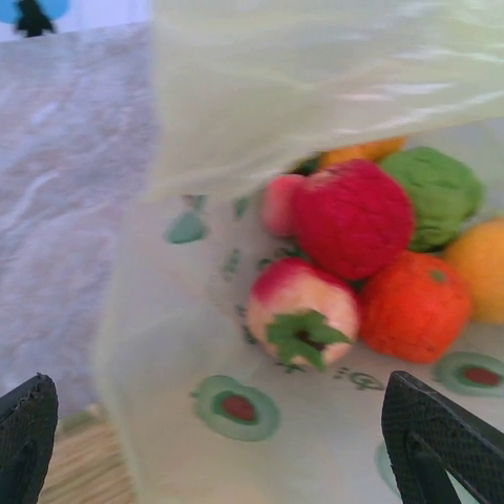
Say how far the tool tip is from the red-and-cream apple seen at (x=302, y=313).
About 4.9 inches.
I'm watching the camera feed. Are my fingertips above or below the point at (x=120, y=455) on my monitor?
Above.
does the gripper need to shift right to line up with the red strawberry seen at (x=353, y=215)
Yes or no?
Yes.
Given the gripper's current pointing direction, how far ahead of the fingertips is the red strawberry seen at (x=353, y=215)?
About 5.2 inches.
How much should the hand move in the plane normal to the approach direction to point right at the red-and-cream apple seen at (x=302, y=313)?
Right by 1.7 inches and down by 2.0 inches.
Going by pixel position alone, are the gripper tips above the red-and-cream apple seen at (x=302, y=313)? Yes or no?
No.
